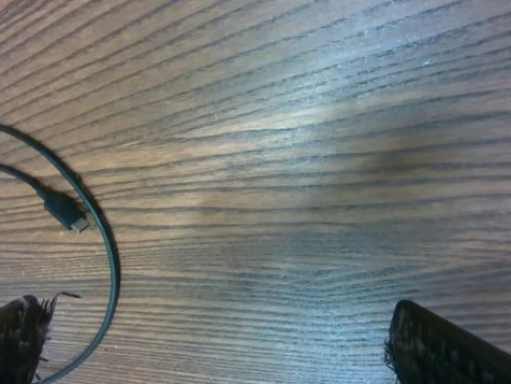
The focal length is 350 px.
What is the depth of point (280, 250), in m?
0.167
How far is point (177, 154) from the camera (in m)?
0.176
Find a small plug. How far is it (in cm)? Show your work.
Location: (60, 204)
Edge pixels: (42, 189), (85, 227)
Apparent size = √((85 − 42)² + (227 − 189)²) = 57 px
Real size ≈ 3.5 cm
Depth = focal length × real size / apparent size = 350 × 3.5 / 57 = 21.5 cm
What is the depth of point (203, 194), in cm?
17.5
